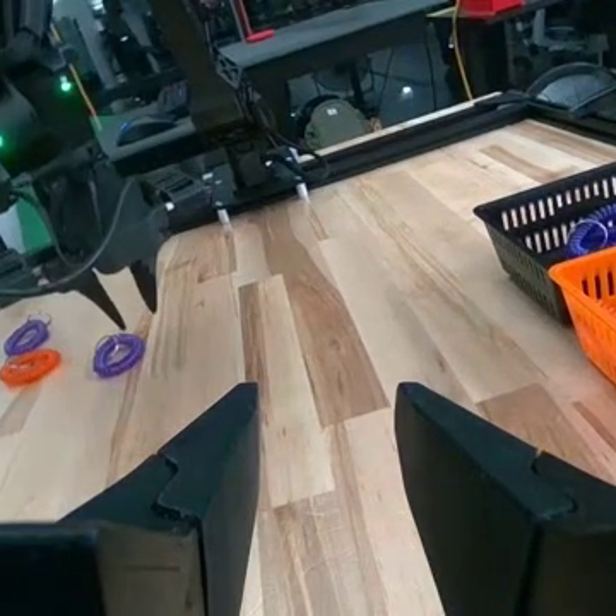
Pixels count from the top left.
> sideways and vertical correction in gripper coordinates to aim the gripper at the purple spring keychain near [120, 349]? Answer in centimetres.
15.6cm to the left, 15.1cm down
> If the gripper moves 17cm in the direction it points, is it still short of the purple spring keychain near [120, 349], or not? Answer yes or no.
yes
